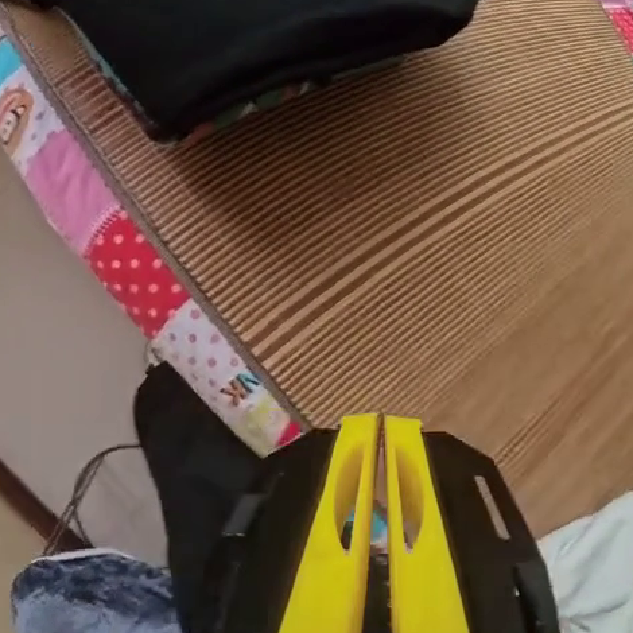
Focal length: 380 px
What distance is there between the patchwork sheet at pixel (135, 265) and the point at (179, 288)? Answer in a sentence.
Answer:
The direct distance between the patchwork sheet at pixel (135, 265) and the point at (179, 288) works out to 4.6 centimetres.
What distance is the patchwork sheet at pixel (135, 265) from the camera at? Answer in a sentence.
Answer:
As far as I can tell, the patchwork sheet at pixel (135, 265) is 31.5 centimetres from the camera.
What distance is the point at (294, 424) from the camera at? Answer in a sentence.
Answer:
Measured from the camera, the point at (294, 424) is 33.9 centimetres away.
Figure out the depth difference between the point at (540, 529) and the closer point at (179, 288)
Answer in a sentence.
Answer:
With the point at (179, 288) set to zero depth, the point at (540, 529) sits at 14.4 centimetres.
Next, the distance between the point at (236, 352) and the point at (540, 529). Answer in a sentence.
Answer:
The direct distance between the point at (236, 352) and the point at (540, 529) works out to 53.5 centimetres.
In three-dimensional space, how far apart are the point at (294, 424) and the point at (198, 305)? Answer in a sentence.
Answer:
The point at (294, 424) and the point at (198, 305) are 13.6 centimetres apart.
Distance from camera to the point at (198, 305): does it exceed 54 centimetres? Write 1 for yes and 0 for no.
Answer:
0
